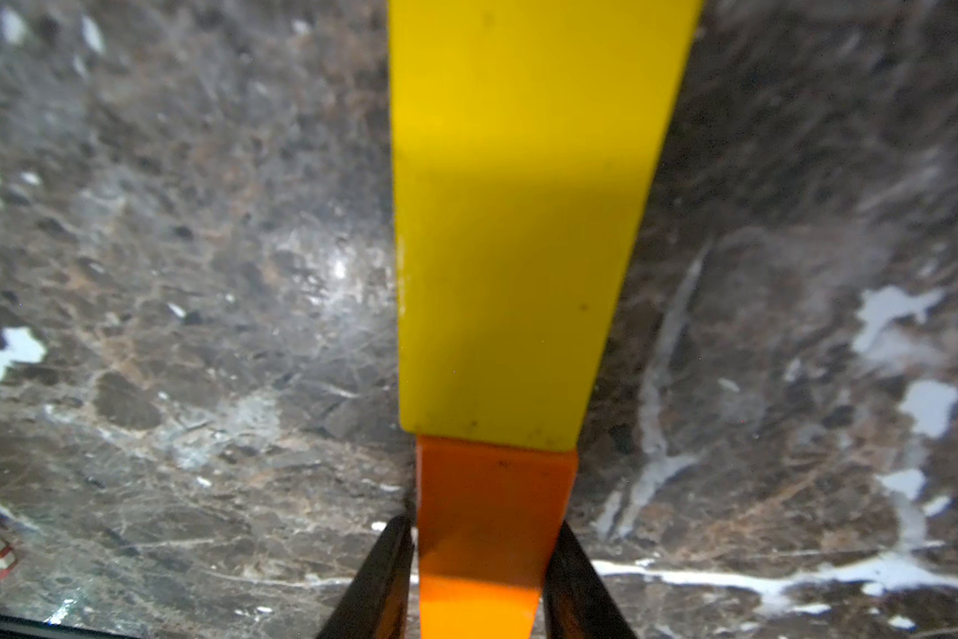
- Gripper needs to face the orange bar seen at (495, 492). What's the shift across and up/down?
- 0.3 cm right, 3.0 cm up
